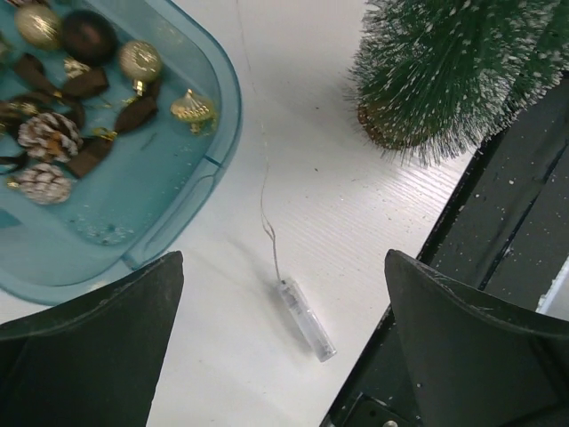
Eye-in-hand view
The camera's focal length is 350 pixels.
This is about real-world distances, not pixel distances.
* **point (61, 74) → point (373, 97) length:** 0.30 m
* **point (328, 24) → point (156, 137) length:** 0.21 m
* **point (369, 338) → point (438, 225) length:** 0.13 m
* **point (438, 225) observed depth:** 0.35 m
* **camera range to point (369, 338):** 0.35 m
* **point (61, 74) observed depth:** 0.34 m
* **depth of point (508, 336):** 0.07 m
